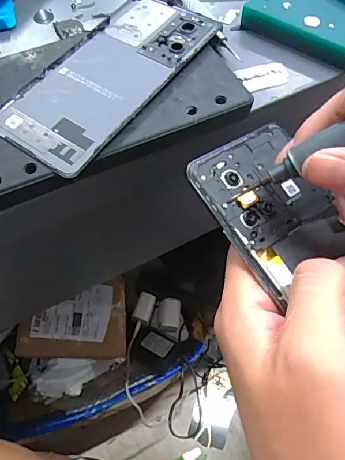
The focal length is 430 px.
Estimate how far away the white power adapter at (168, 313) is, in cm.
67.6
